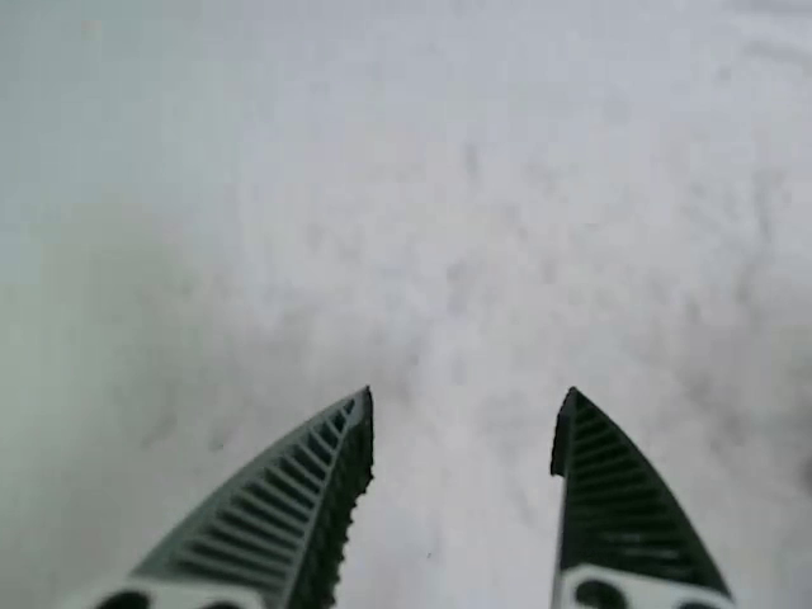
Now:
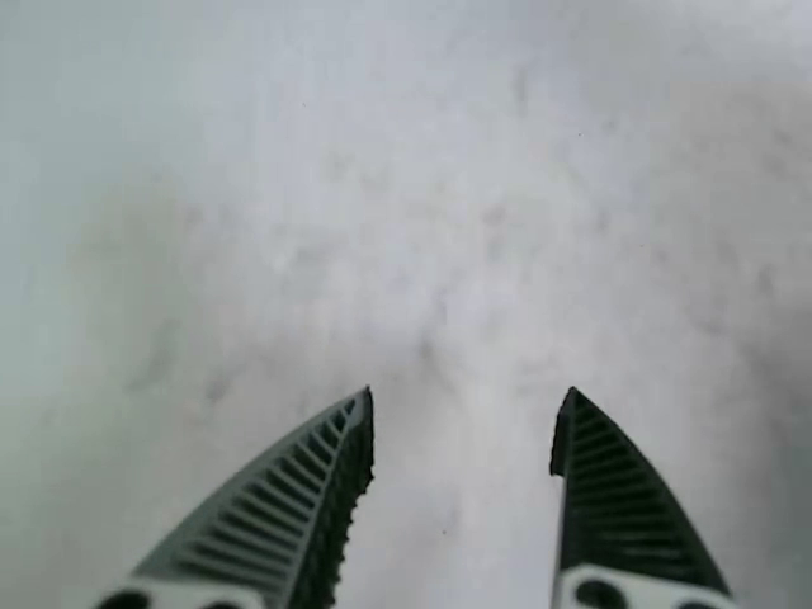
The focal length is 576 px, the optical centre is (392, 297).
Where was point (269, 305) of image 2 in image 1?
[258, 365]
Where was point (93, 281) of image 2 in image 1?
[102, 355]
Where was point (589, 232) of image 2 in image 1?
[528, 282]
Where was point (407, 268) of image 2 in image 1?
[375, 324]
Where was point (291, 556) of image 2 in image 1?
on the gripper
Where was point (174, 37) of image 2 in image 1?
[160, 136]
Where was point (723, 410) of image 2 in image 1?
[654, 429]
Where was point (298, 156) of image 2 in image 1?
[275, 233]
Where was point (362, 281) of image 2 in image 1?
[337, 338]
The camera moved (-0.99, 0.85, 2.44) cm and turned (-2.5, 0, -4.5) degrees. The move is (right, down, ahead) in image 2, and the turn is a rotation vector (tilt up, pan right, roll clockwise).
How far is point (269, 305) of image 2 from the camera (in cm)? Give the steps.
Match in image 1: (258, 365)
Lens distortion: small
Corrected for the turn = (258, 365) rotated by (2.5, 0, 4.5) degrees = (255, 329)
Shift in y = 329 - 305 = 24 px
Pixels from centre = 329 - 297 = 32 px
Depth = (focal length * move down - pixels from centre * move ahead) / shift = (576 * 0.85 - 32 * 2.44) / 24 = (489.6 - 78.08) / 24 = 411.52 / 24 = 17.1 cm
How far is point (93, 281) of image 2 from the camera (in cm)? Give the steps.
Match in image 1: (102, 355)
Lens distortion: small
Corrected for the turn = (102, 355) rotated by (2.5, 0, 4.5) degrees = (100, 307)
Shift in y = 307 - 281 = 26 px
Pixels from centre = 307 - 297 = 10 px
Depth = (focal length * move down - pixels from centre * move ahead) / shift = (576 * 0.85 - 10 * 2.44) / 26 = (489.6 - 24.4) / 26 = 465.2 / 26 = 17.9 cm
